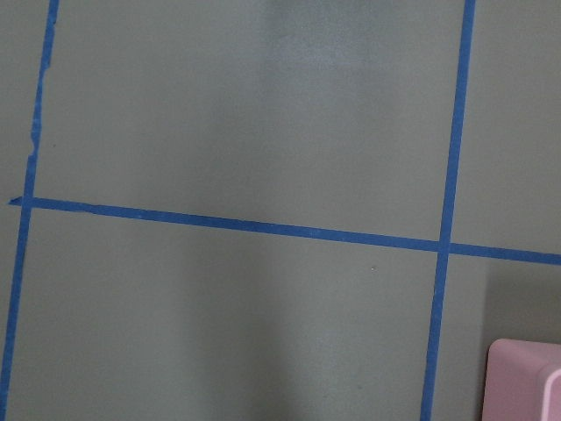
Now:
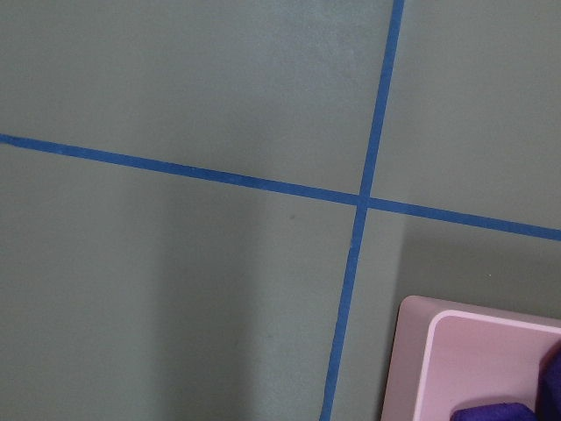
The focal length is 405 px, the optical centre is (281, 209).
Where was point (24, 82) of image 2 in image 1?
[99, 150]
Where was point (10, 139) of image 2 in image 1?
[89, 207]
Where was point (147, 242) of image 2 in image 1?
[231, 300]
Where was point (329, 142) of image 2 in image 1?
[405, 190]
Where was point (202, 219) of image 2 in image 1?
[284, 275]
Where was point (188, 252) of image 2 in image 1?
[272, 308]
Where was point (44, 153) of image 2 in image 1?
[124, 219]
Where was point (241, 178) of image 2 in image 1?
[320, 231]
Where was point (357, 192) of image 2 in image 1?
[437, 239]
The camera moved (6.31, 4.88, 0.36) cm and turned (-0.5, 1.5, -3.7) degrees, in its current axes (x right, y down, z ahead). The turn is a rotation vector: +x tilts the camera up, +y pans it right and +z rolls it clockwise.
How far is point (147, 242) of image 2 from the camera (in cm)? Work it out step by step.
In image 1: (231, 300)
Lens distortion: small
With the camera's turn undone = (231, 300) rotated by (0.5, -1.5, 3.7) degrees = (215, 293)
Parallax in x = 215 − 147 = 68 px
Pixels from centre = 215 − 281 = -66 px
Depth = (focal length × move right − pixels from centre × move ahead) / parallax = (405 × 6.31 − (-66) × 0.36) / 68 = (2555.55 − (-23.76)) / 68 = 2579.31 / 68 = 37.9 cm
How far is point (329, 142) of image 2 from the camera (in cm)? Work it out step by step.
In image 1: (405, 190)
Lens distortion: small
With the camera's turn undone = (405, 190) rotated by (0.5, -1.5, 3.7) degrees = (395, 194)
Parallax in x = 395 − 329 = 66 px
Pixels from centre = 395 − 281 = 114 px
Depth = (focal length × move right − pixels from centre × move ahead) / parallax = (405 × 6.31 − 114 × 0.36) / 66 = (2555.55 − 41.04) / 66 = 2514.51 / 66 = 38.1 cm
